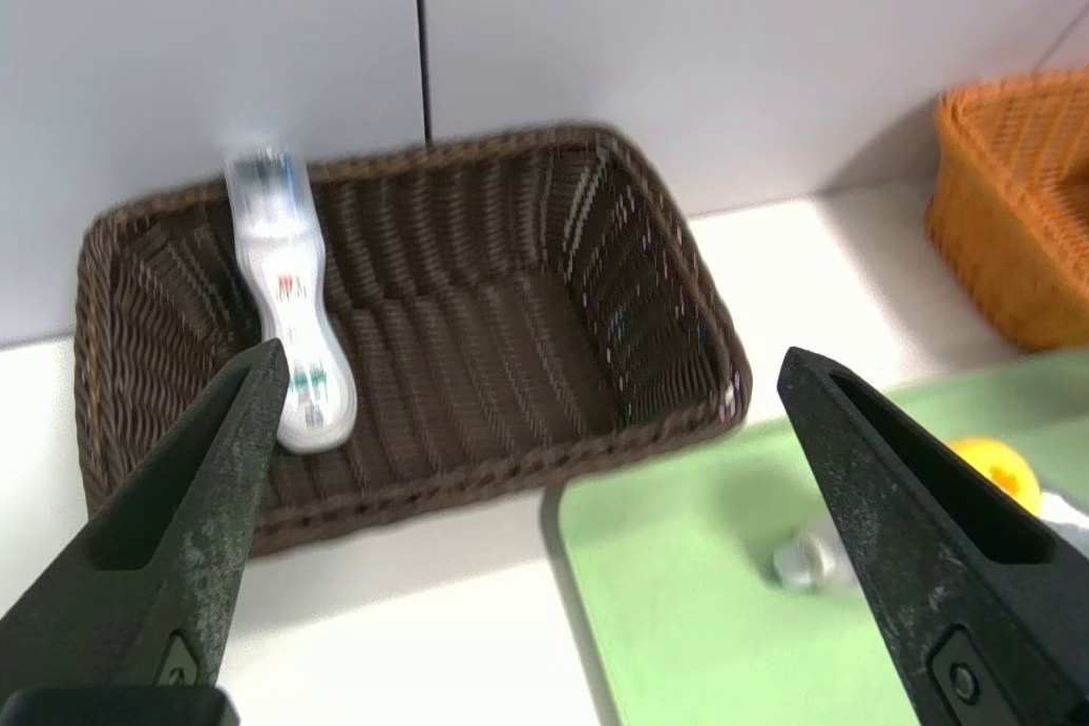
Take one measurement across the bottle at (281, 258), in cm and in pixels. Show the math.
True size ≈ 15.4 cm
Opposite edges: (257, 149), (325, 450)
Size in pixels = sqrt((325 - 257)^2 + (450 - 149)^2) = 309 px
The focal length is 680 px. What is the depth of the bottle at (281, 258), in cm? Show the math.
Distance from the camera = focal length * true size / size in pixels = 680 * 15.4 / 309 = 33.9 cm
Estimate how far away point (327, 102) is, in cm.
33.9
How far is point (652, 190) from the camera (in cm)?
36.6
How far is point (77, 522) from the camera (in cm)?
37.8
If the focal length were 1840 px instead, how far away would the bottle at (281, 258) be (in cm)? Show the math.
Distance from the camera = focal length * true size / size in pixels = 1840 * 15.4 / 309 = 91.7 cm
